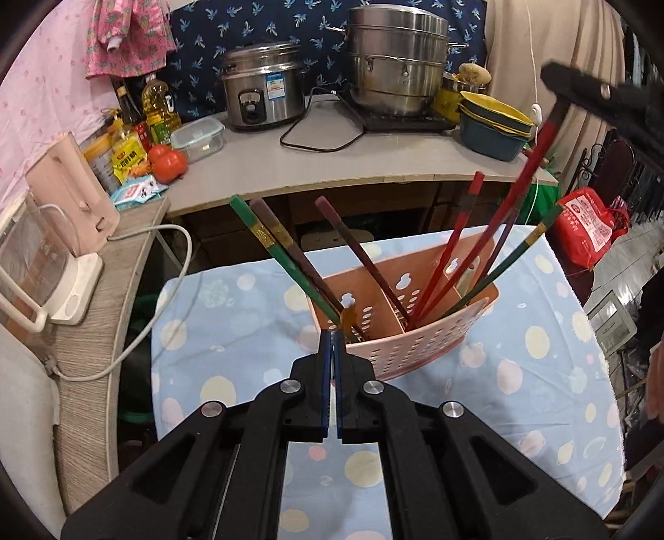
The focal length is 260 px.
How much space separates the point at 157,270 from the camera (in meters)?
0.515

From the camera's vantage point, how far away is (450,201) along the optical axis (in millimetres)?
732

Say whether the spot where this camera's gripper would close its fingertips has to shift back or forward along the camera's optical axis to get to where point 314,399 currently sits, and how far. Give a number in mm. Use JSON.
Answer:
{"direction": "back", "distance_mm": 55}

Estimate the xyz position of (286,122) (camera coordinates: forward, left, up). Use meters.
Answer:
(0.651, 0.134, 0.428)

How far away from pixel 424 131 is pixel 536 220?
0.552 meters

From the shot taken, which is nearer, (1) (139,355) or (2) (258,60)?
(1) (139,355)

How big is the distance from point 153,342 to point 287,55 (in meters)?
0.730

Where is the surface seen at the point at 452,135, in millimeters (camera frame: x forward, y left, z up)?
(626, -357, 399)

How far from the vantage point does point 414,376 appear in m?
0.276

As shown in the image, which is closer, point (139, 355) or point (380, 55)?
point (139, 355)

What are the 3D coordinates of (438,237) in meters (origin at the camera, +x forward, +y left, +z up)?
(0.412, -0.182, 0.055)

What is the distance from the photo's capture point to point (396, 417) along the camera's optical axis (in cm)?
6.3

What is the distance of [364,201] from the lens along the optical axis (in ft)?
2.113

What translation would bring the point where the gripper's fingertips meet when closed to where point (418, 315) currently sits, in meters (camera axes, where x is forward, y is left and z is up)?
(0.115, -0.088, -0.011)

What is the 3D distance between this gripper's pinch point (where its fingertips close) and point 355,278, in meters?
0.084

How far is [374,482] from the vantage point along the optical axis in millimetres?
203

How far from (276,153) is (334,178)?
0.608 feet

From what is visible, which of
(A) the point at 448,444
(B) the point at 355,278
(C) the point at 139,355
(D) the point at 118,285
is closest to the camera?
(A) the point at 448,444

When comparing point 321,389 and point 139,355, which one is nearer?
point 321,389

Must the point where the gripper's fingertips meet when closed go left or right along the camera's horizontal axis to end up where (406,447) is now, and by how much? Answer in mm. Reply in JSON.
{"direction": "right", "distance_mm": 19}

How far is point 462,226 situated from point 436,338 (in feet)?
0.327

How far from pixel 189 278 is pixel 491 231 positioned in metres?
0.418

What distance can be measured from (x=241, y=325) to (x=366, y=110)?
0.623 meters

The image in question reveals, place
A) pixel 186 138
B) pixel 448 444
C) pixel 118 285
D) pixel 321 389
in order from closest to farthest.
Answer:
1. pixel 448 444
2. pixel 321 389
3. pixel 118 285
4. pixel 186 138

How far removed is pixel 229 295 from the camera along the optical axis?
358mm

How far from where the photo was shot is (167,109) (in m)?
0.550

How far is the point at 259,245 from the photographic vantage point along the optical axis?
0.723 meters
